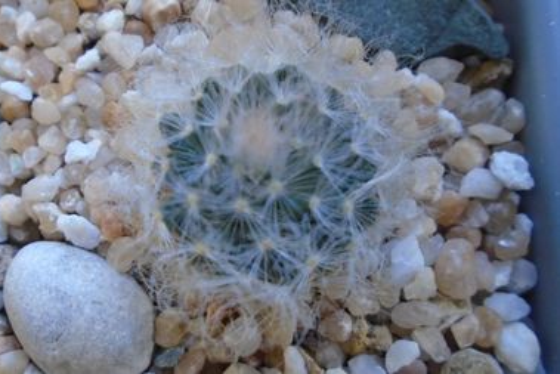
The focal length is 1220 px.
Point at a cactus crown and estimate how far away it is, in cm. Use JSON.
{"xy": [266, 178], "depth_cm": 15.1}
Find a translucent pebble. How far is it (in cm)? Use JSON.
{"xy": [511, 170], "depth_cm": 17.8}
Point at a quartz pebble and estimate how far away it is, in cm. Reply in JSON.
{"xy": [480, 185], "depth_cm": 18.0}
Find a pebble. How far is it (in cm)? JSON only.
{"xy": [457, 269], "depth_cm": 17.3}
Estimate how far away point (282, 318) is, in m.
0.163
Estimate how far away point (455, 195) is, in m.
0.178
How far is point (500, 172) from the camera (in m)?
0.178
